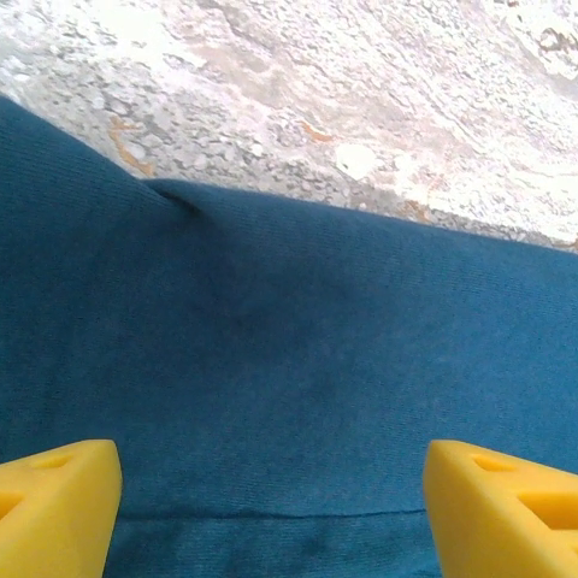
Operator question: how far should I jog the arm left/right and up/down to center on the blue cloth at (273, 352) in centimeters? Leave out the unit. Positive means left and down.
-0.1, -0.5
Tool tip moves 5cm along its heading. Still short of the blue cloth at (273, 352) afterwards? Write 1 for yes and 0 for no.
0
